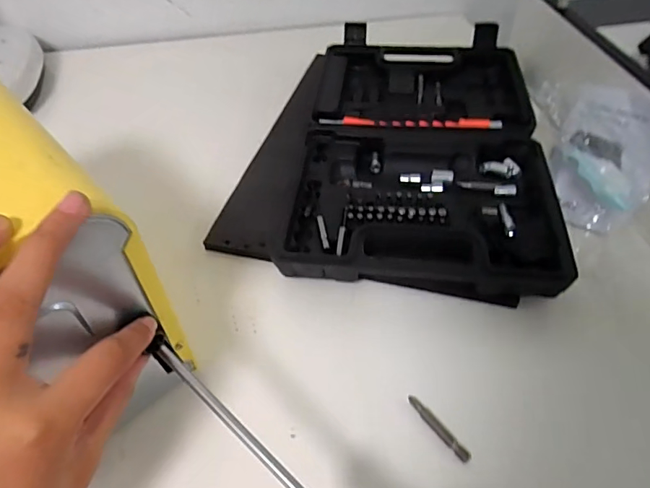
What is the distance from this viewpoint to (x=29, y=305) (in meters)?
0.17

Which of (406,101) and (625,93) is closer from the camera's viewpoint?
(625,93)

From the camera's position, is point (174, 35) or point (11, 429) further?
point (174, 35)

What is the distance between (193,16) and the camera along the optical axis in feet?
2.16

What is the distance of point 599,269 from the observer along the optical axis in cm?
35.3

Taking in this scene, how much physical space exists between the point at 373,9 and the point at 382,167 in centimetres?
36.6

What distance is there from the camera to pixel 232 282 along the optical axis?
366 mm

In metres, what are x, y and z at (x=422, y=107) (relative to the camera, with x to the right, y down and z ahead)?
(0.101, -0.142, 0.492)

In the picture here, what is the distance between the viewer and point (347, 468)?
0.894 ft

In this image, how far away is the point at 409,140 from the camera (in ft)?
1.42

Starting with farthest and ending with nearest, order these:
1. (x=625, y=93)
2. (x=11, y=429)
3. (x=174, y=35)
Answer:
(x=174, y=35) > (x=625, y=93) > (x=11, y=429)

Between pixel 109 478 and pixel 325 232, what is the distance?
0.683 feet

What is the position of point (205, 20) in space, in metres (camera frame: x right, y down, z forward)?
(-0.168, -0.314, 0.663)

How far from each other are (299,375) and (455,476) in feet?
0.37

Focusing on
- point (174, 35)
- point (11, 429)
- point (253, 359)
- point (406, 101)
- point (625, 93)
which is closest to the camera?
point (11, 429)

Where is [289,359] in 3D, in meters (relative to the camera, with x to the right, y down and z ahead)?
(-0.025, 0.079, 0.326)

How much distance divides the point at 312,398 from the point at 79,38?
628 millimetres

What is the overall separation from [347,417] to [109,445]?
0.471ft

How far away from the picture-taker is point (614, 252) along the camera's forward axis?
1.162 feet

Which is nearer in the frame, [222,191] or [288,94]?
[222,191]

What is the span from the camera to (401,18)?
688mm

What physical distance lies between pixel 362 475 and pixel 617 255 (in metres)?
0.25

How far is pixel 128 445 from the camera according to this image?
0.933 ft
